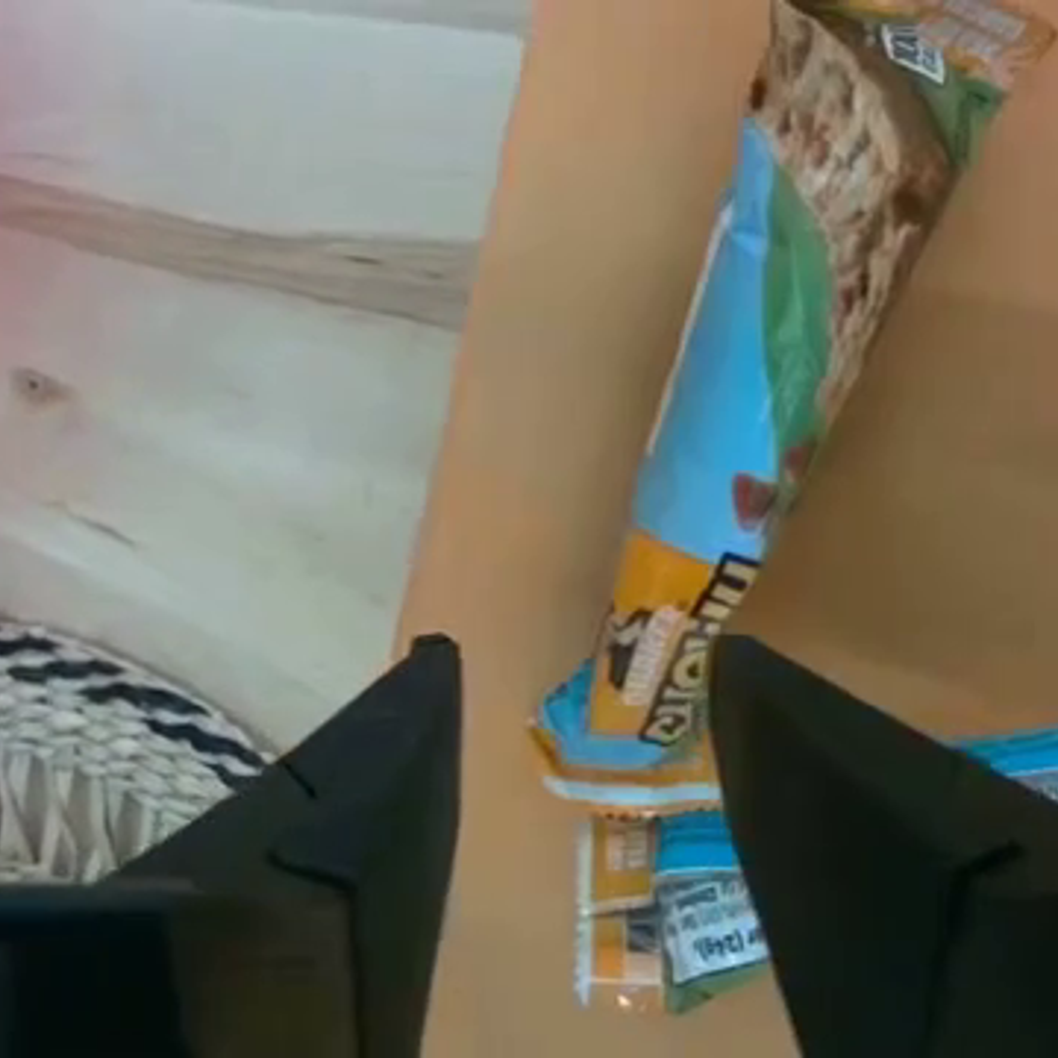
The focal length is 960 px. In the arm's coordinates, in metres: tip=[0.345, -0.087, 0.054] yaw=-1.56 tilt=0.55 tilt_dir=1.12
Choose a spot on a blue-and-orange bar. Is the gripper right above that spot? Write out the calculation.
Blue-and-orange bar: at (759, 442)
Going straight down, the gripper lands at: (686, 635)
Error right in the image ≈ 0.008 m
Error up in the image ≈ 0.027 m
Image right, in the arm's axes = (cos(yaw), sin(yaw)) = (cos(-1.56), sin(-1.56)) = (0.011, -1.000)
Image up, in the arm's axes = (-sin(yaw), cos(yaw)) = (1.000, 0.011)
Move = error right * image right + error up * image up = 0.008 * (0.011, -1.000) + 0.027 * (1.000, 0.011) = (0.027, -0.008) m
New position = tip + move = (0.345, -0.087) + (0.027, -0.008) = (0.372, -0.095) m
Distance to move = sqrt(0.027^2 + (-0.008)^2) = 0.028 m
Lined up (within 0.02 m)? 0.028 >= 0.02, so no
